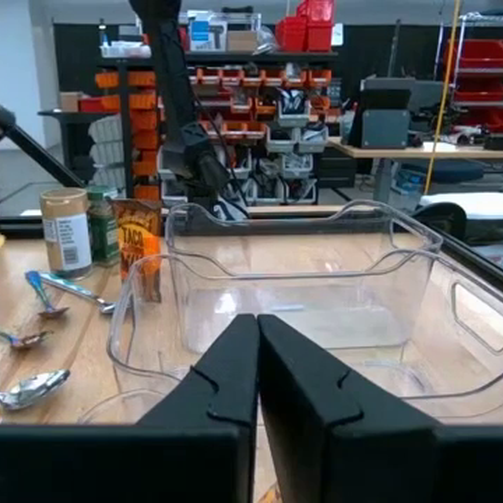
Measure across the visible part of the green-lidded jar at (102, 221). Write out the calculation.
Physical size: about 10.7 cm
Edge pixels: (101, 186), (104, 264)
Apparent size = sqrt((104 - 101)^2 + (264 - 186)^2) = 78 px
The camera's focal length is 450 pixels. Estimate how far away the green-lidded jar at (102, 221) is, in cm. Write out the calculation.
Depth = focal length * physical size / apparent size = 450 * 10.7 / 78 = 61.7 cm
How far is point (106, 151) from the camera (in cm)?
276.2
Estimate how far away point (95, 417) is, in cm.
34.4
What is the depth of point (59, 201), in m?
0.56
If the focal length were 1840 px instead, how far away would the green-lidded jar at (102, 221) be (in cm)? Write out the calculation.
Depth = focal length * physical size / apparent size = 1840 * 10.7 / 78 = 252.4 cm
